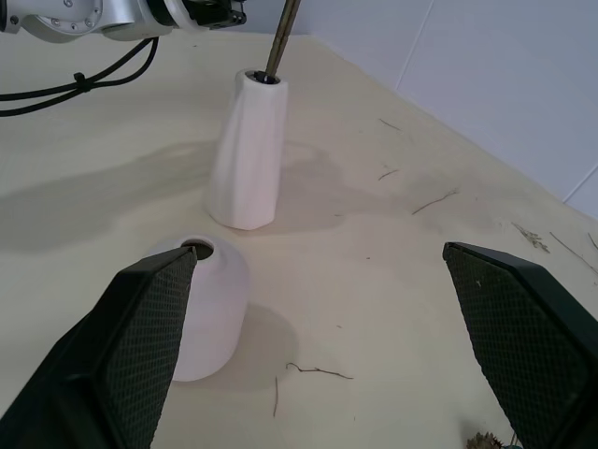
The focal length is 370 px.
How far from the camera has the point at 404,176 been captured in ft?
1.764

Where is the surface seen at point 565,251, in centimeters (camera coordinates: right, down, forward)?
(37.0, 3.9, 49.7)

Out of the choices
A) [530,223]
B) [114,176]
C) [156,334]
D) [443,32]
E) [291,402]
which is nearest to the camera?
[156,334]

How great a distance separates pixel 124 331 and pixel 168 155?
0.397m

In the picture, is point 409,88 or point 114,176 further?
point 409,88

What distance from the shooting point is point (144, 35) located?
0.281 metres

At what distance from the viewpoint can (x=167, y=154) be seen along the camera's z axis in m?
0.429

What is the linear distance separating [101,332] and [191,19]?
0.252 m

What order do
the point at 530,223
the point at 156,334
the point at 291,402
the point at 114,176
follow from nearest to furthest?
the point at 156,334 → the point at 291,402 → the point at 114,176 → the point at 530,223

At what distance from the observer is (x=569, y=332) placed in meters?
0.060

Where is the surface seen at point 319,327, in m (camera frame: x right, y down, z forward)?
(0.021, 0.087, 0.306)

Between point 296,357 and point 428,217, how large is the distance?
0.282 meters

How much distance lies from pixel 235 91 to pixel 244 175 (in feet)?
0.239

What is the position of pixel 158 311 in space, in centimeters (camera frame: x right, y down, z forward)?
(-2.8, 1.8, 7.6)

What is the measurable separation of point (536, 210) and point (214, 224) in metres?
0.496

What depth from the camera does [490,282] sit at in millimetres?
81

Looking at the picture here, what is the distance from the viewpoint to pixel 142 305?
68 mm

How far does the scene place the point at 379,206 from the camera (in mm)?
464

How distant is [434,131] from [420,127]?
0.091 ft

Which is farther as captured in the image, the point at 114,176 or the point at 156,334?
the point at 114,176

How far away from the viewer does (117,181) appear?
1.245 feet

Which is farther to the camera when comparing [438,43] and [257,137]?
[438,43]

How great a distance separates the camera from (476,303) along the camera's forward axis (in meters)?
0.087
